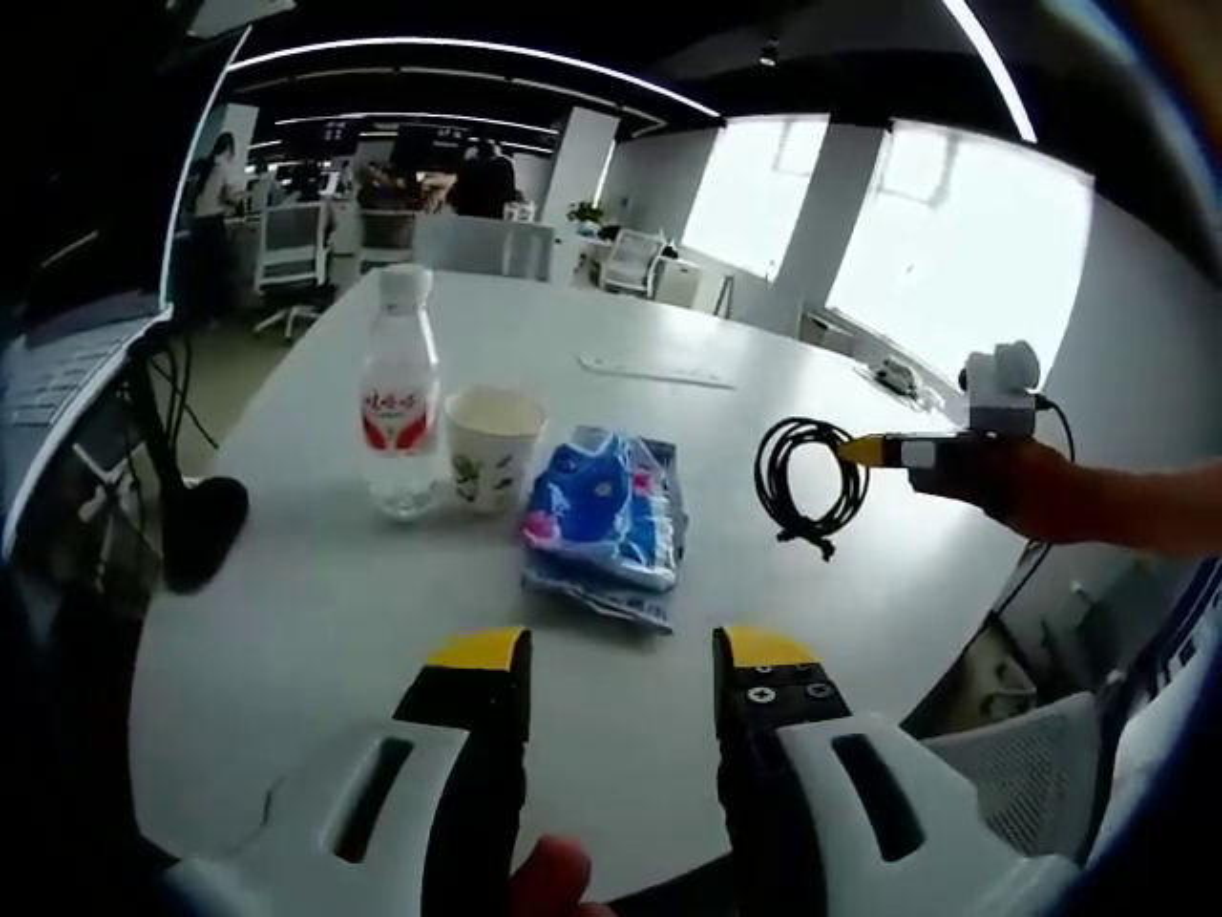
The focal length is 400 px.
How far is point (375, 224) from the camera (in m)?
1.759
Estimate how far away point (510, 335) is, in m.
0.624
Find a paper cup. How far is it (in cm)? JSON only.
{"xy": [478, 438], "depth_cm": 24.6}
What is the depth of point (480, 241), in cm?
100.2
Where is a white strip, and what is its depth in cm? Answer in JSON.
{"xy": [711, 113], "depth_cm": 355.7}
